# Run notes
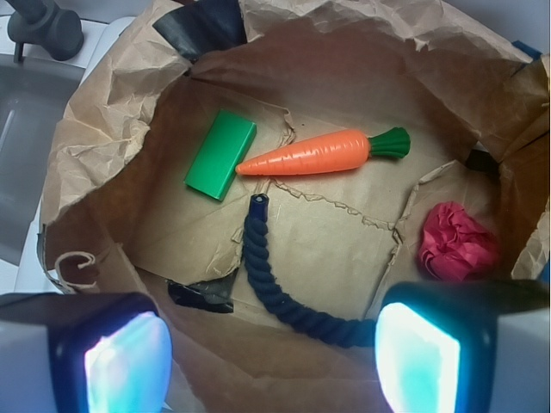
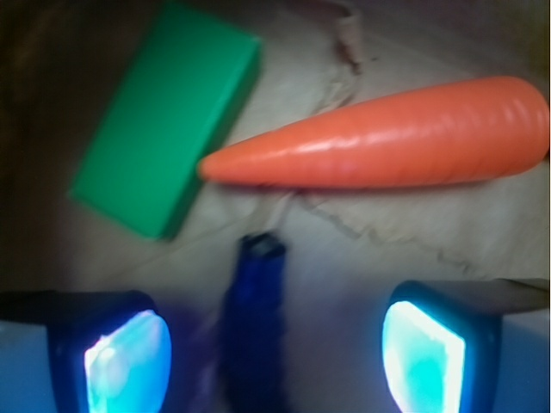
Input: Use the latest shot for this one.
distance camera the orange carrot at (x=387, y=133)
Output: The depth is 7 cm.
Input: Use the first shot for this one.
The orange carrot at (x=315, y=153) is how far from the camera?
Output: Roughly 20 cm.
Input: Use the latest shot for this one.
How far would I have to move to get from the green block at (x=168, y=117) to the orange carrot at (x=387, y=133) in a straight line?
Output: It's about 6 cm.
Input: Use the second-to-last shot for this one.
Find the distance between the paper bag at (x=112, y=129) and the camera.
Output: The depth is 12 cm.
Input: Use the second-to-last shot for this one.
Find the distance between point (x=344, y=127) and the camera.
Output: 22 cm.
